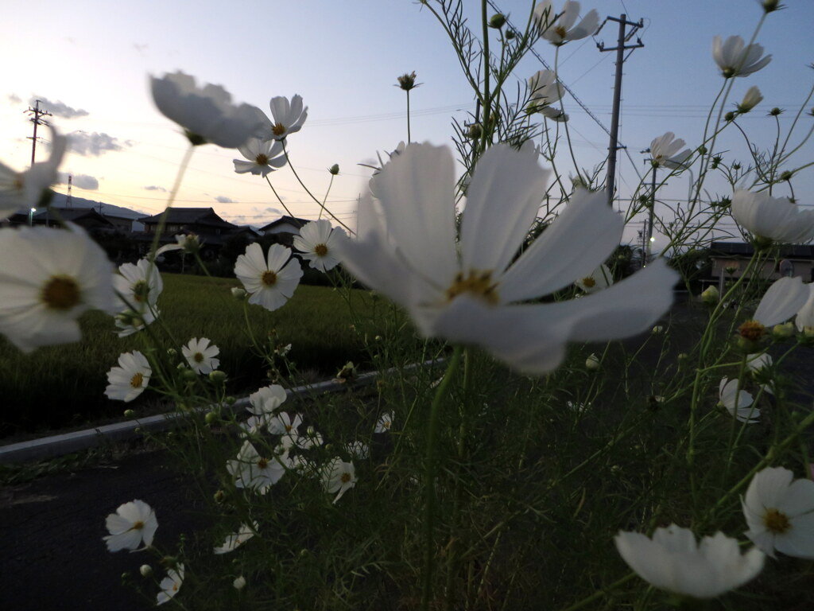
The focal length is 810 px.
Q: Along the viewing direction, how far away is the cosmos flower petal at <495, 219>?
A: 19.2 cm
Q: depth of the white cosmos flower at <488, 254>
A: 19.2 cm
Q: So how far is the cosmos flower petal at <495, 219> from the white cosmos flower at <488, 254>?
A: 0.8 cm
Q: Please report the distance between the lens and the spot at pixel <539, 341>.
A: 18.5 cm
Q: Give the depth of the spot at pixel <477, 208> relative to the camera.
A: 19.2 cm
